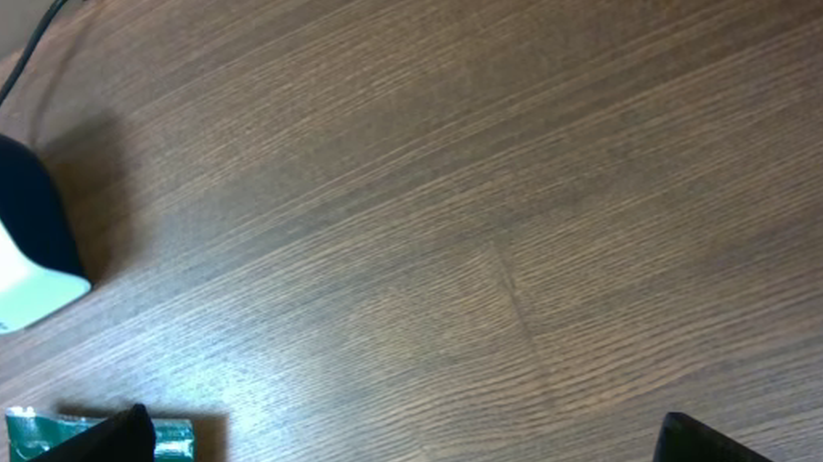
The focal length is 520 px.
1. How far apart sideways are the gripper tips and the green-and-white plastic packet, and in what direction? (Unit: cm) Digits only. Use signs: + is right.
-23.1
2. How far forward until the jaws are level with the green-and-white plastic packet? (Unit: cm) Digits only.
17.5
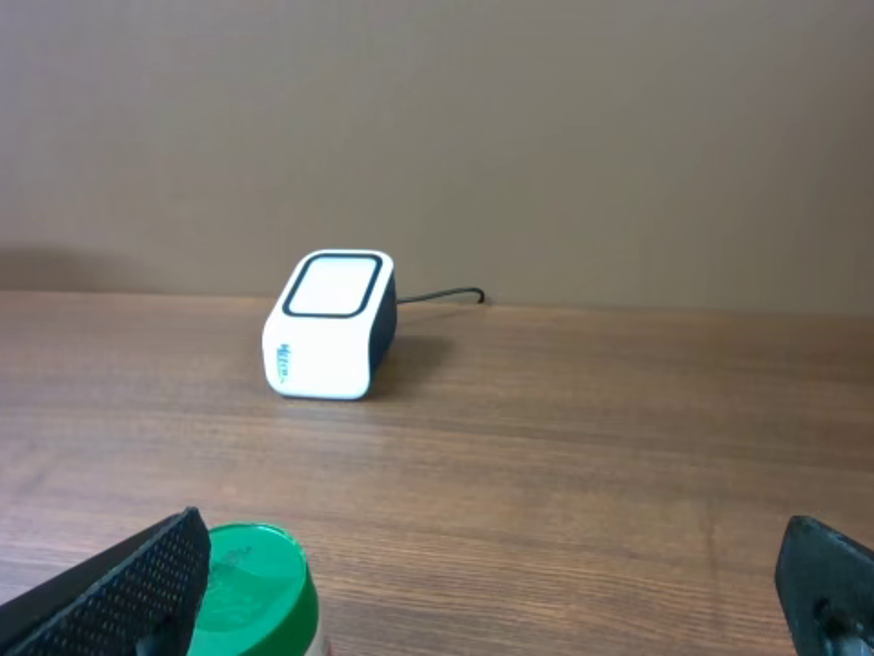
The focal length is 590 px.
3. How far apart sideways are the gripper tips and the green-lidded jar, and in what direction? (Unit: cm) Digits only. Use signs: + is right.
-8.2
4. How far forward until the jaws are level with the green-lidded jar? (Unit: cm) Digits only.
7.0
